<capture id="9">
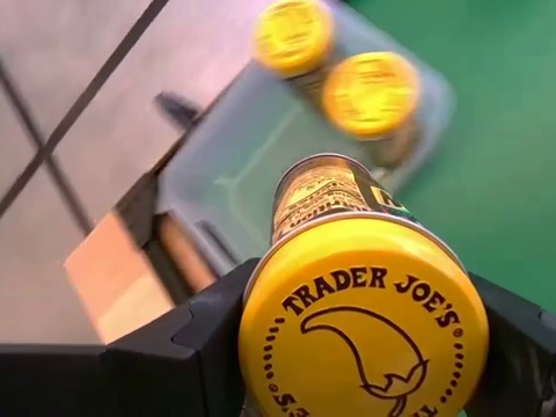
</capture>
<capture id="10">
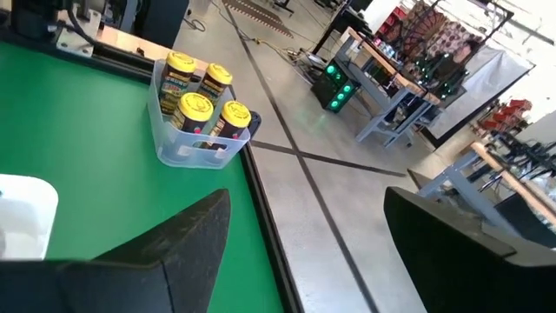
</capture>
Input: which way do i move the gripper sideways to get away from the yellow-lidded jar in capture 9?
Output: left
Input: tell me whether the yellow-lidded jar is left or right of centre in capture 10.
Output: left
